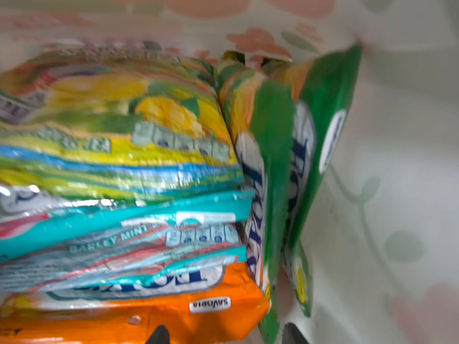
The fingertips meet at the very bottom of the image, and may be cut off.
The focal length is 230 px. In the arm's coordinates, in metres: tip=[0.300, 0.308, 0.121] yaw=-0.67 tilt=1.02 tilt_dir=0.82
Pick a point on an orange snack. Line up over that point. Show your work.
Orange snack: at (216, 315)
Spot straight below the gripper: (214, 341)
Error right in the picture ≈ 0.001 m
Error up in the picture ≈ 0.013 m
Picture right, in the arm's axes = (cos(yaw), sin(yaw)) = (cos(-0.67), sin(-0.67)) = (0.784, -0.621)
Picture up, in the arm's axes = (-sin(yaw), cos(yaw)) = (0.621, 0.784)
Move = error right × picture right + error up × picture up = 0.001 × (0.784, -0.621) + 0.013 × (0.621, 0.784) = (0.009, 0.010) m
Goal = tip + move = (0.300, 0.308) + (0.009, 0.010) = (0.309, 0.318) m
Distance to move = √(0.009² + 0.010²) = 0.013 m
Lined up already (within 0.02 m)? 0.013 < 0.02, so yes
